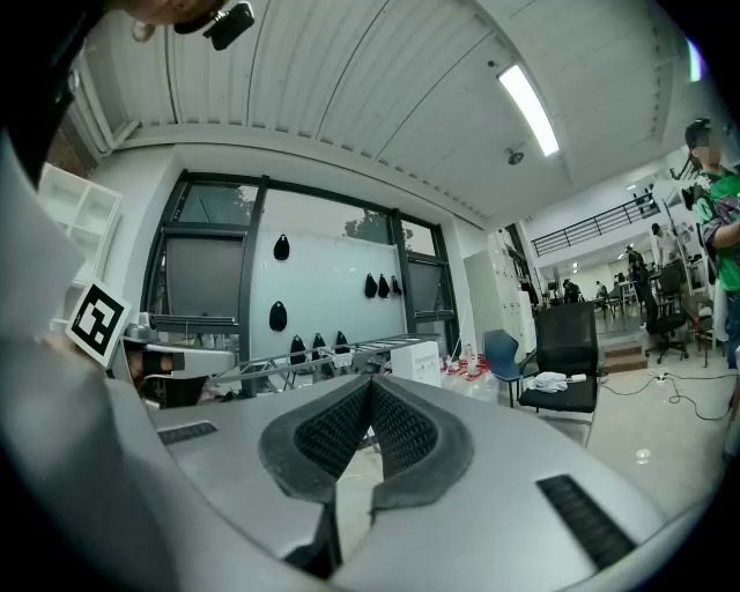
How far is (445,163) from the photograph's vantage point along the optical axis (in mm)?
1881

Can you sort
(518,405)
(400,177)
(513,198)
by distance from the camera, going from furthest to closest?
1. (513,198)
2. (400,177)
3. (518,405)

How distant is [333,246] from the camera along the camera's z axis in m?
1.842

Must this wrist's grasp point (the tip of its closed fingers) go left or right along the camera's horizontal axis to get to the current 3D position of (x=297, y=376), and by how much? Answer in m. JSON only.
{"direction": "left", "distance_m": 0.660}

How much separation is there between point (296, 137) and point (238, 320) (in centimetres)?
184.5

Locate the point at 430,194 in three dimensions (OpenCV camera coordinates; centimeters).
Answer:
(88.1, -138.1, 233.1)

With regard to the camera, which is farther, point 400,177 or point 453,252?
point 453,252

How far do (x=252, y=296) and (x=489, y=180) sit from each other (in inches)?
133.30

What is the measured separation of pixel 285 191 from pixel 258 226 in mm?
606

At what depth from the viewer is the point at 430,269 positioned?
2.525m

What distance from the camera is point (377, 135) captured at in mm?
1515

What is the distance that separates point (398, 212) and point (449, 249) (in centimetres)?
102.7

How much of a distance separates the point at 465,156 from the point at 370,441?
3188 millimetres

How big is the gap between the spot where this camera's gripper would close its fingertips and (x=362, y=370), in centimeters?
202.4

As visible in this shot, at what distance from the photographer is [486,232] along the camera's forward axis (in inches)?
128.44

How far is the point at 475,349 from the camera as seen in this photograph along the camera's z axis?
212.8cm

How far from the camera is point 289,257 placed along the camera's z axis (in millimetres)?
1588

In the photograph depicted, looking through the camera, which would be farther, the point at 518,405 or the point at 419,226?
the point at 419,226

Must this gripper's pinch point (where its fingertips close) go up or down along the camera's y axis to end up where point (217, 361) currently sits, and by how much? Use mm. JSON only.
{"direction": "down", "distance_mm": 21}

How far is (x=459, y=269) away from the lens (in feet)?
8.090

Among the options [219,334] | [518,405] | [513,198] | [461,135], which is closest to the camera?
[219,334]

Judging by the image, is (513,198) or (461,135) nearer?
(461,135)

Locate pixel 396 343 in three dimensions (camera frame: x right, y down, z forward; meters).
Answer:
(0.141, 0.310, 0.948)

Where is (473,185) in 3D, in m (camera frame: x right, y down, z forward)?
(1.583, -1.589, 2.252)

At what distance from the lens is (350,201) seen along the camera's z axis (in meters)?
2.074

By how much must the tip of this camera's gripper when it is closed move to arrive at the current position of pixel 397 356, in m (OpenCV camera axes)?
(0.225, 0.511, 1.278)

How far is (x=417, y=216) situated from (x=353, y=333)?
201.7 cm
